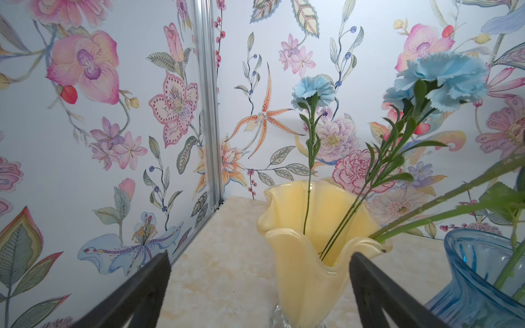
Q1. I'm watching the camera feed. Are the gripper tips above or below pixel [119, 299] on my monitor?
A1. Above.

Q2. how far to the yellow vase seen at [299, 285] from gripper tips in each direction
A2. Right by 4.5 cm / down by 12.4 cm / forward by 6.3 cm.

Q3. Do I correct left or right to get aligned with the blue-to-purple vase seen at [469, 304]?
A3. Right.

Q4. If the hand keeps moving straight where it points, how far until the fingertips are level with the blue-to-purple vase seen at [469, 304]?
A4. ~3.3 cm.

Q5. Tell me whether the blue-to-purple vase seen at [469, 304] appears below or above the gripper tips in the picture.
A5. Below.

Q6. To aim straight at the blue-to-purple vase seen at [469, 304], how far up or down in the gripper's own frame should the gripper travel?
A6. Down by 10.1 cm.

